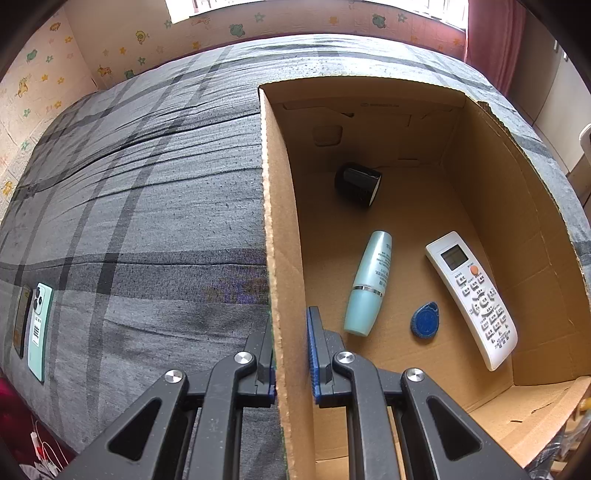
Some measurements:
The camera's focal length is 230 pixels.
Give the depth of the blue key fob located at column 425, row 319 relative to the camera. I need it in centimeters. 16.0 cm
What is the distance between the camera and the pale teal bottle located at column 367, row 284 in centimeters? 16.0 cm
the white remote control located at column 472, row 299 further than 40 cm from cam no
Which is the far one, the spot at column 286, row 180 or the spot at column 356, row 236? the spot at column 356, row 236
